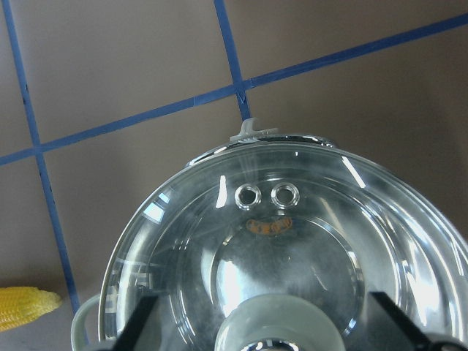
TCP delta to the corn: Left: 236 mm, down: 94 mm, forward: 188 mm
